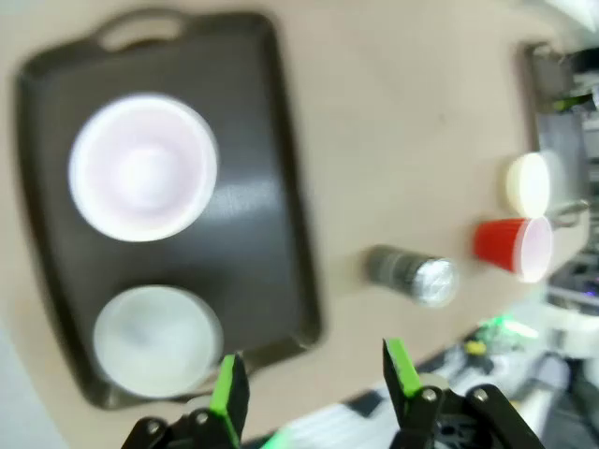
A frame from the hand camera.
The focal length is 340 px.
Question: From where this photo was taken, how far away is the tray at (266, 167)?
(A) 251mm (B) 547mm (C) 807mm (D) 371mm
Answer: (D) 371mm

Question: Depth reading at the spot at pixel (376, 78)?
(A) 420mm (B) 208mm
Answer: (A) 420mm

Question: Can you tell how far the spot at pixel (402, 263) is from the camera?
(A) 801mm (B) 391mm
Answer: (B) 391mm

